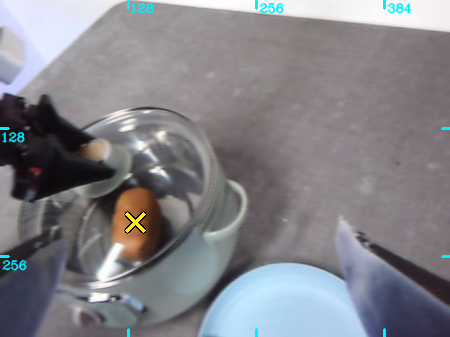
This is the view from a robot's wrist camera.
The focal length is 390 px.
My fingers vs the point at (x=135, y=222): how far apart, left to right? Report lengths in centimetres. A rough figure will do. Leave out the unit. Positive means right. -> -8
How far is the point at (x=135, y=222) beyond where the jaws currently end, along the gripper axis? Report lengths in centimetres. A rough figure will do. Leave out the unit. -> 29
